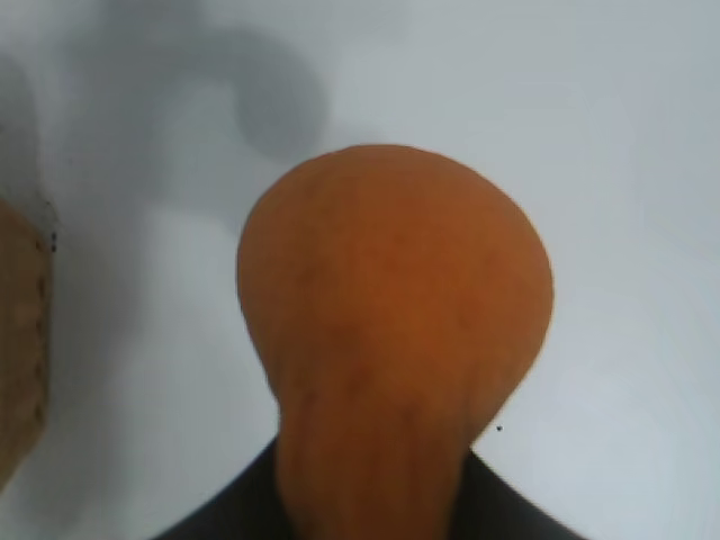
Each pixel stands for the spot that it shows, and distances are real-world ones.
How far apart, point to point, are the spot at pixel [498, 176] and the spot at pixel [621, 443]? Approx. 155 mm.
how far away is the spot at pixel [556, 300] from the camera in this shot Approx. 304 mm.
Give me the range from the camera to the spot at pixel [254, 491]. Approx. 74 mm.
The spot at pixel [536, 388] — depth? Approx. 308 mm.
Report the point-to-point distance between the spot at pixel [233, 412] and the spot at pixel [254, 491]. Approx. 261 mm.
What depth does the camera see the spot at pixel [82, 388] at? Approx. 331 mm.
What's the depth of the spot at pixel [621, 443] in this frame? Approx. 307 mm.
